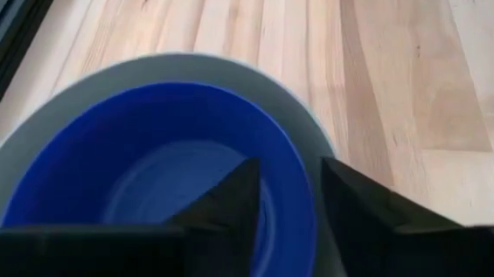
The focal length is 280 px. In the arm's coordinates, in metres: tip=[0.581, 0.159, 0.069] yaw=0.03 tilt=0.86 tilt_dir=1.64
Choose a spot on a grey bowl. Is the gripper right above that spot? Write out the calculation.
Grey bowl: pixel (246, 72)
Spot straight below the gripper: (289, 212)
Offset right in the picture ≈ -0.023 m
Offset up in the picture ≈ 0.068 m
Picture right, in the arm's axes = (cos(yaw), sin(yaw)) = (cos(0.03), sin(0.03)) = (1.000, 0.030)
Picture up, in the arm's axes = (-sin(yaw), cos(yaw)) = (-0.030, 1.000)
Move = offset right · picture right + offset up · picture up = -0.023 · (1.000, 0.030) + 0.068 · (-0.030, 1.000) = (-0.025, 0.067) m
Goal = tip + move = (0.581, 0.159) + (-0.025, 0.067) = (0.556, 0.226) m
Length of the move = √((-0.025)² + 0.067²) = 0.072 m
Lined up (within 0.02 m)? 0.072 ≥ 0.02, so no
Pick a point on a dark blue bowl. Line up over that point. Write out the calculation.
Dark blue bowl: pixel (150, 155)
Spot straight below the gripper: (289, 212)
Offset right in the picture ≈ -0.086 m
Offset up in the picture ≈ 0.032 m
Picture right, in the arm's axes = (cos(yaw), sin(yaw)) = (cos(0.03), sin(0.03)) = (1.000, 0.030)
Picture up, in the arm's axes = (-sin(yaw), cos(yaw)) = (-0.030, 1.000)
Move = offset right · picture right + offset up · picture up = -0.086 · (1.000, 0.030) + 0.032 · (-0.030, 1.000) = (-0.087, 0.029) m
Goal = tip + move = (0.581, 0.159) + (-0.087, 0.029) = (0.494, 0.188) m
Length of the move = √((-0.087)² + 0.029²) = 0.092 m
Already lined up (within 0.02 m)? 0.092 ≥ 0.02, so no
